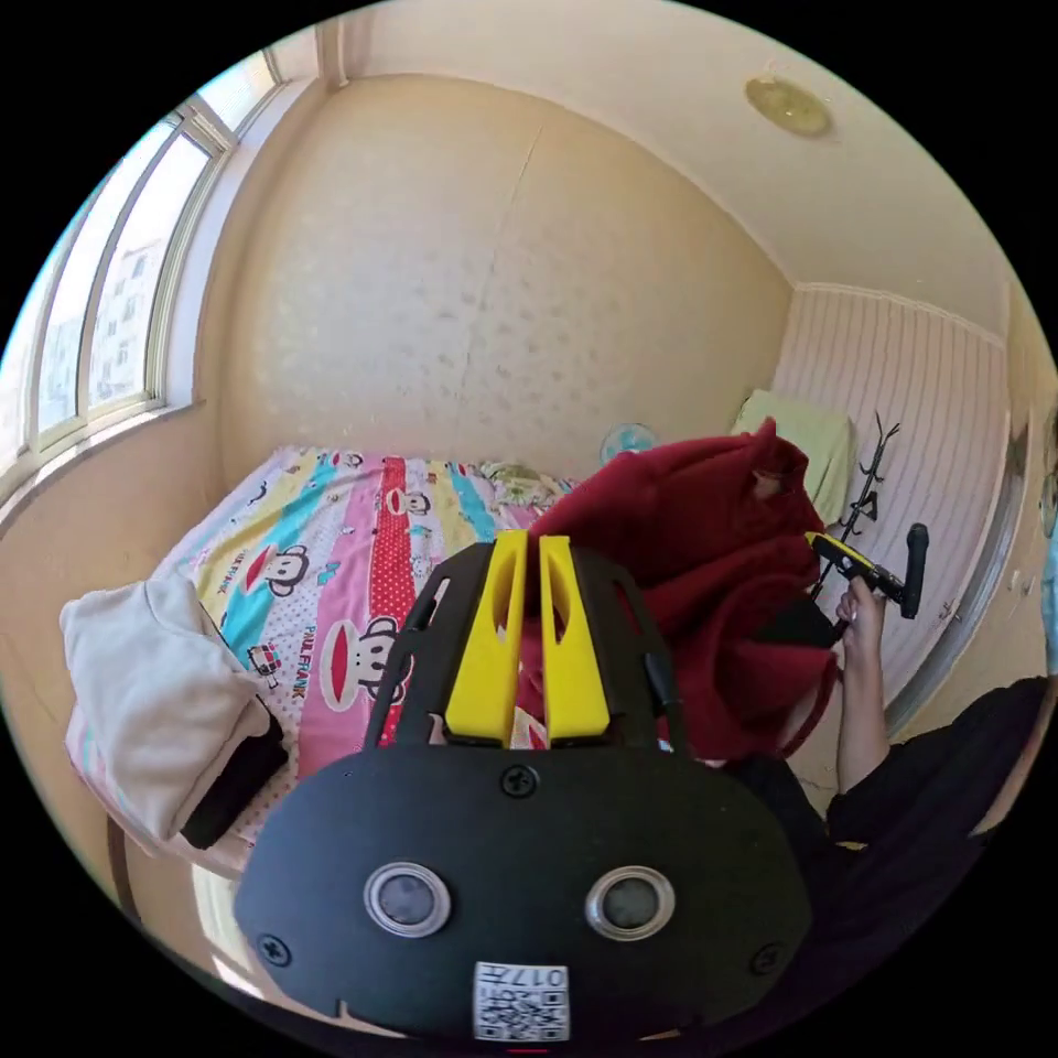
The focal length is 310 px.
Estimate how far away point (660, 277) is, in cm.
146.4
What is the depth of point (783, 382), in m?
2.099
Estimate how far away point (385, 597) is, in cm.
67.4
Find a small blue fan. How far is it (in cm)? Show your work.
Position in the image: (629, 435)
Edge pixels: (600, 448), (652, 431)
Span in the image = sqrt((652 - 600)**2 + (448 - 431)**2) = 55 px
Actual span ~ 31.9 cm
Distance from the camera = focal length * actual span / span in the image = 310 * 31.9 / 55 = 179.8 cm
